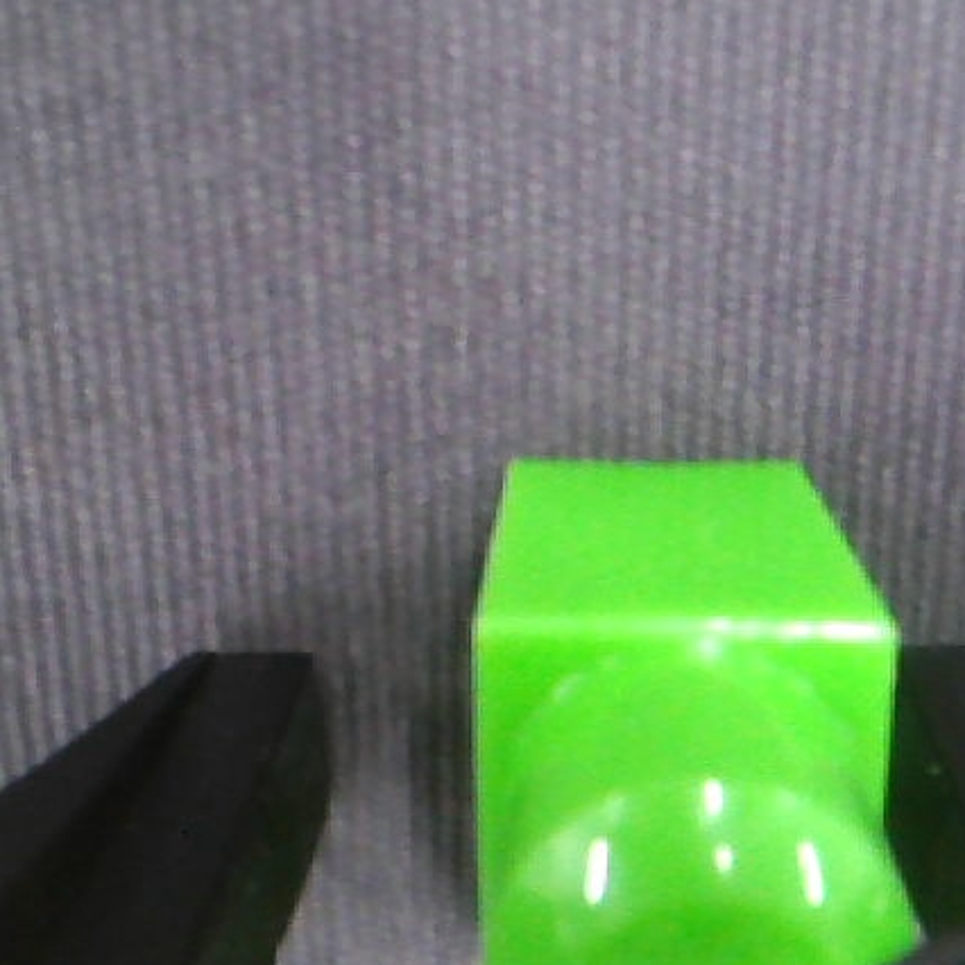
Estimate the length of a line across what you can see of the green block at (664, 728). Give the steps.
Physical size ~ 3.2 cm
Endpoints: (476, 728), (889, 728)
Apparent size = 889 - 476 = 413 px
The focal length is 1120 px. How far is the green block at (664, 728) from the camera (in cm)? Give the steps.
Distance from the camera = focal length * physical size / apparent size = 1120 * 3.2 / 413 = 8.7 cm
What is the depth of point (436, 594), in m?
0.12
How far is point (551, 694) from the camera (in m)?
0.09
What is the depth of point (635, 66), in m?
0.10
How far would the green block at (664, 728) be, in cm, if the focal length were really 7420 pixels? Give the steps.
Distance from the camera = focal length * physical size / apparent size = 7420 * 3.2 / 413 = 57.5 cm
